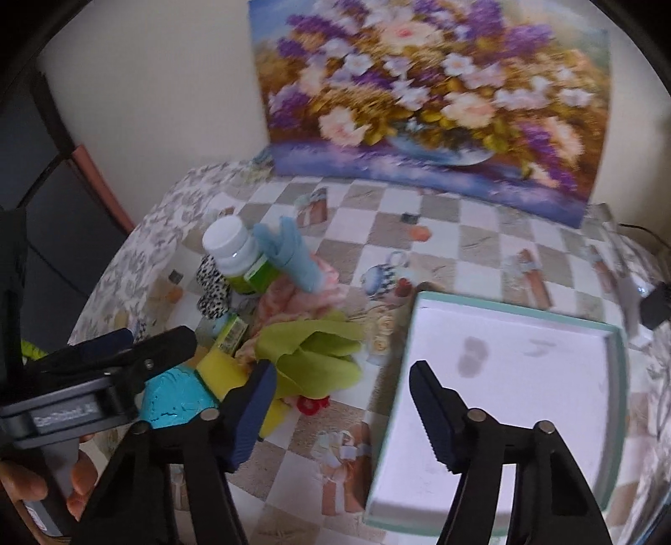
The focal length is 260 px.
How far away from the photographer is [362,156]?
0.39m

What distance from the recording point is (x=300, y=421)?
0.24 meters

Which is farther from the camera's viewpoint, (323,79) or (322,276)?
(323,79)

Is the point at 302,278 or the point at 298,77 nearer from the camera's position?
the point at 302,278

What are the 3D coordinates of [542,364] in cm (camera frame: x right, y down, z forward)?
(22.5, 7.7, 21.3)

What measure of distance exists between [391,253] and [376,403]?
186mm

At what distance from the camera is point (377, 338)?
273 millimetres

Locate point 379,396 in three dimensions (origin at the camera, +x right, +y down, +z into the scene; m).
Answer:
(0.039, 0.101, 0.240)

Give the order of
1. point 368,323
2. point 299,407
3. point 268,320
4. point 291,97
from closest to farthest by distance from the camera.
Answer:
point 299,407
point 268,320
point 368,323
point 291,97

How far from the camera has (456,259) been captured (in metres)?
0.30

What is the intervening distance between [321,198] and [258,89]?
0.31 m

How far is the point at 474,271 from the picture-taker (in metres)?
0.29

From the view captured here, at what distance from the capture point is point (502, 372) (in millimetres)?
222

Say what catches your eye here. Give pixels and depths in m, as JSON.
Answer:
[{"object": "blue cloth", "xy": [289, 252], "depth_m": 0.225}, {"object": "leopard scrunchie", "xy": [214, 289], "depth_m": 0.300}, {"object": "white tray", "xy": [503, 377], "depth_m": 0.219}, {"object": "pink-white cloth", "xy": [294, 302], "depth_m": 0.273}, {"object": "lime cloth", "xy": [319, 352], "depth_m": 0.205}, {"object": "white-capped bottle", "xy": [235, 252], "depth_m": 0.257}]

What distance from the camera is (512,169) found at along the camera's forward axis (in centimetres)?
30.1

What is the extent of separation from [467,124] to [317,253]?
302 millimetres

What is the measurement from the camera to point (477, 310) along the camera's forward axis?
0.25 m

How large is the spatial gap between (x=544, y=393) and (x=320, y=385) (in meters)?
0.24
